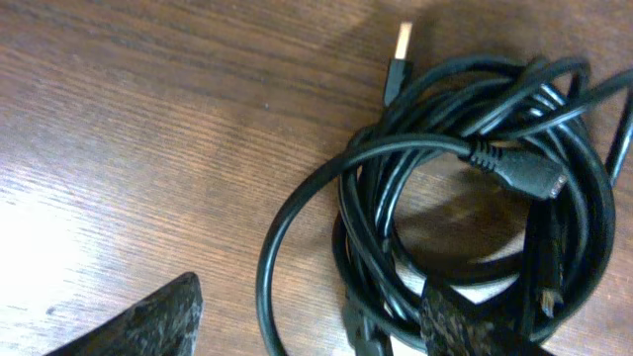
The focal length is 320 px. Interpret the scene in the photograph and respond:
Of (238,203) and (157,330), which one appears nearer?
(157,330)

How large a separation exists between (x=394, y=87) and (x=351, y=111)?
0.066 ft

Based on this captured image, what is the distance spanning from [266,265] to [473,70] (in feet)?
0.361

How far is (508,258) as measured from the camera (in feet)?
0.507

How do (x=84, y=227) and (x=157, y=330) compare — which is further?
(x=84, y=227)

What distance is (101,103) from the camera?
13.2 cm

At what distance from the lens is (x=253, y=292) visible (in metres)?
0.152

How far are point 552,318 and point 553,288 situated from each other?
0.78 inches

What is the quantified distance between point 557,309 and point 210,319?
0.151m

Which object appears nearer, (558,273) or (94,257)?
(558,273)

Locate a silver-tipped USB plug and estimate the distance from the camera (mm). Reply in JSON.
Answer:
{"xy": [398, 47], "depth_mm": 136}

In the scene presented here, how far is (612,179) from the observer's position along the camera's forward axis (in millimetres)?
141

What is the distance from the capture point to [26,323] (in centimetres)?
14.8

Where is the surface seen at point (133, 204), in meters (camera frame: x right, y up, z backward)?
(-0.081, -0.011, -0.141)

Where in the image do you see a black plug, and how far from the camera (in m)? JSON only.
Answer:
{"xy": [524, 175], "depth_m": 0.114}

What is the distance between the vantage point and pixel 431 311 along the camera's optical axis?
0.096 m

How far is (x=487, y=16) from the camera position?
0.445 feet

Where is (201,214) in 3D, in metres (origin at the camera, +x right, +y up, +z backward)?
(-0.052, -0.016, -0.143)

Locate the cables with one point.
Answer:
(465, 199)

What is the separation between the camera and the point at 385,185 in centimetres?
12.2
